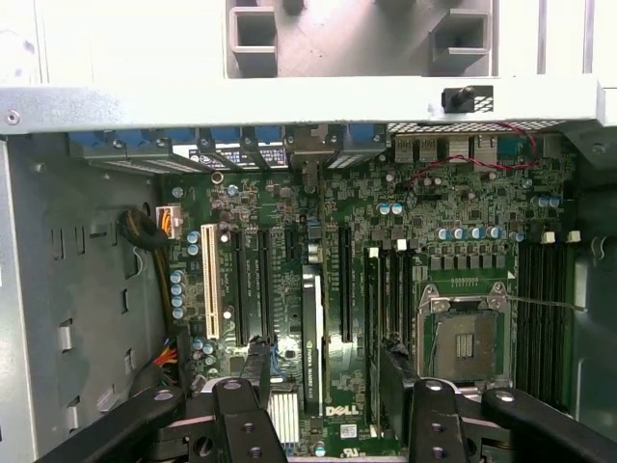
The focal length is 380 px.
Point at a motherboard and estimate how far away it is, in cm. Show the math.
Location: (392, 250)
Endpoints: (187, 326), (526, 275)
Size in the image = sqrt((526 - 187)^2 + (326 - 275)^2) = 343 px
True size ≈ 26.9 cm
Depth = focal length * true size / size in the image = 380 * 26.9 / 343 = 29.8 cm
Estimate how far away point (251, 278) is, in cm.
29.4
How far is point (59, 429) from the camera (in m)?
0.166
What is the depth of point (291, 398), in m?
0.301
